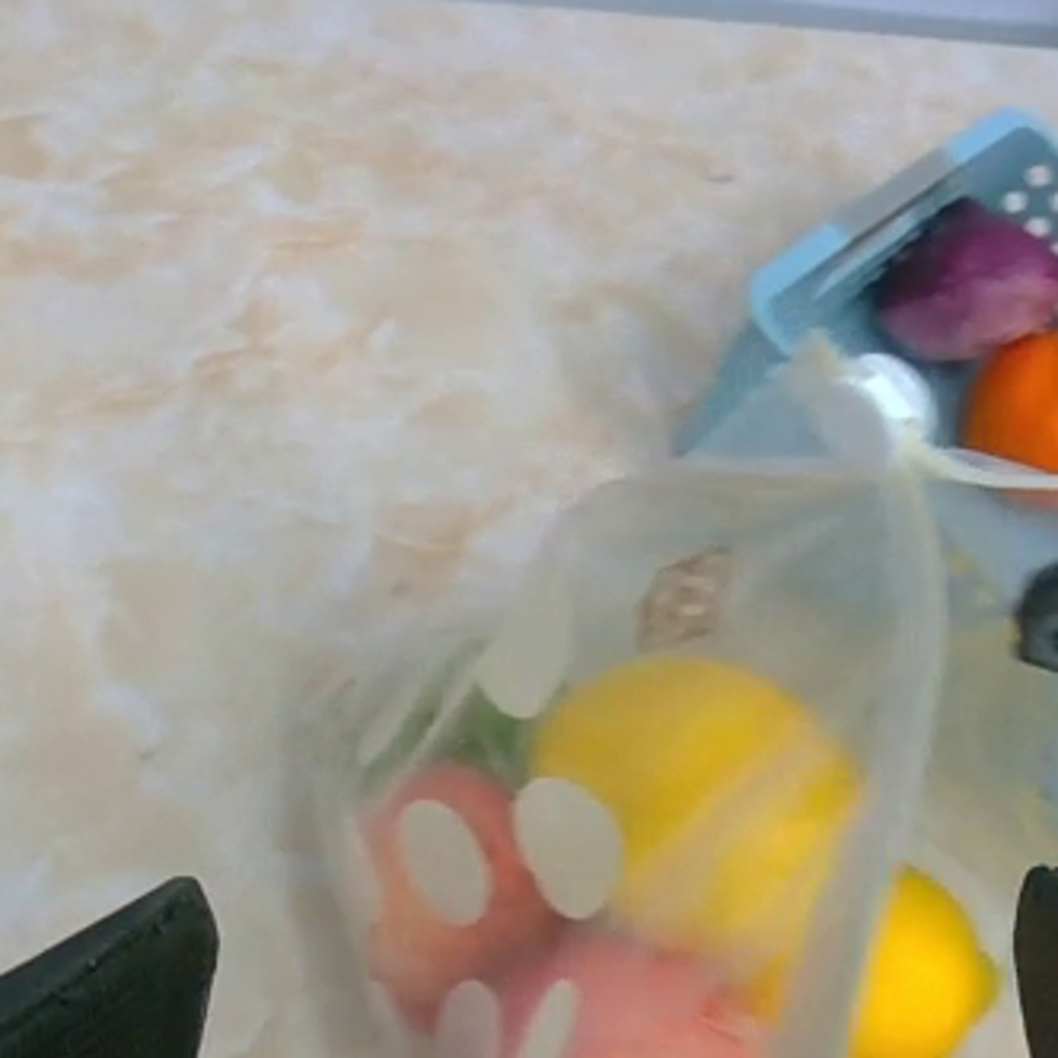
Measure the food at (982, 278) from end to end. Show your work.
Actual span ≈ 6.3 cm
Edge pixels: (915, 355), (1024, 231)
Apparent span = √((1024 - 915)² + (355 - 231)²) = 165 px
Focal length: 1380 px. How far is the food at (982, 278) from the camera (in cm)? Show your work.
Depth = focal length × actual span / apparent span = 1380 × 6.3 / 165 = 52.7 cm
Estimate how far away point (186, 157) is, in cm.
48.9
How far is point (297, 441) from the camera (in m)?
0.463
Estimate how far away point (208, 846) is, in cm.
40.0
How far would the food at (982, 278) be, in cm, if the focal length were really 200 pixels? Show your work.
Depth = focal length × actual span / apparent span = 200 × 6.3 / 165 = 7.6 cm
